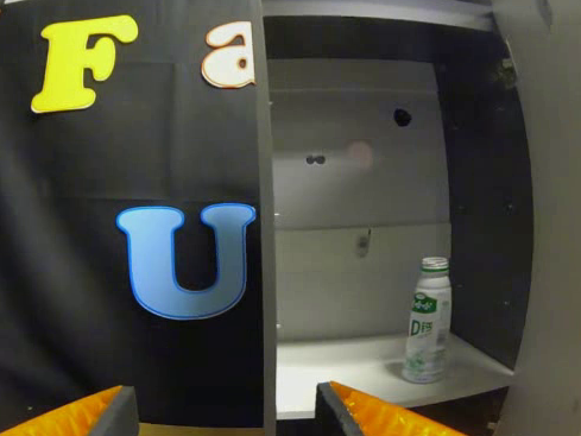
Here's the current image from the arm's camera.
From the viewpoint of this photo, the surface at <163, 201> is 0.833 m away.
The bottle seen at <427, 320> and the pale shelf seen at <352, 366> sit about 0.156 m from each other.
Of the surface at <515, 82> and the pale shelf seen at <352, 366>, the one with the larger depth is the pale shelf seen at <352, 366>.
